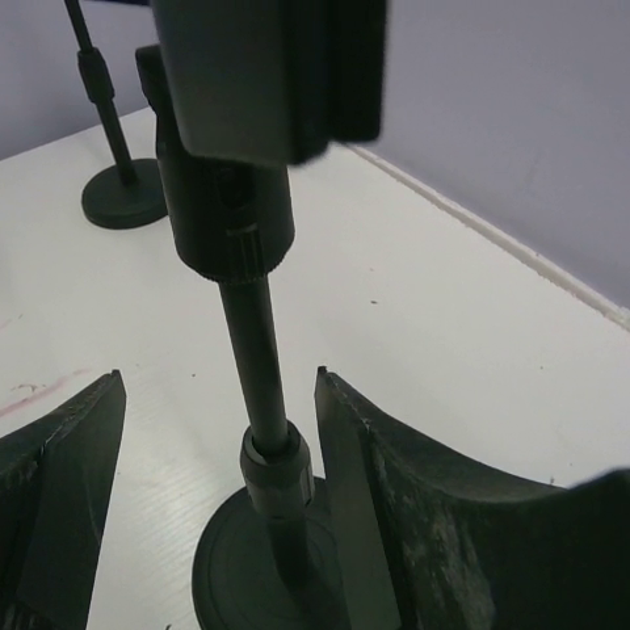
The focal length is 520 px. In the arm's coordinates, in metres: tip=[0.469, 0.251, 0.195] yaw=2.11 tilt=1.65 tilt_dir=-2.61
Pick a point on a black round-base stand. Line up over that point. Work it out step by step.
Black round-base stand: pixel (240, 593)
Going straight down, the gripper lands at: (257, 576)
Offset right in the image ≈ -0.009 m
Offset up in the image ≈ -0.007 m
Image right, in the arm's axes = (cos(yaw), sin(yaw)) = (cos(2.11), sin(2.11)) = (-0.513, 0.858)
Image up, in the arm's axes = (-sin(yaw), cos(yaw)) = (-0.858, -0.513)
Move = offset right * image right + offset up * image up = -0.009 * (-0.513, 0.858) + (-0.007) * (-0.858, -0.513) = (0.011, -0.004) m
Target = tip + move = (0.469, 0.251) + (0.011, -0.004) = (0.480, 0.247) m
Length of the move = sqrt(0.011^2 + (-0.004)^2) = 0.012 m
Lined up before the move (within 0.02 m)? 0.012 < 0.02, so yes
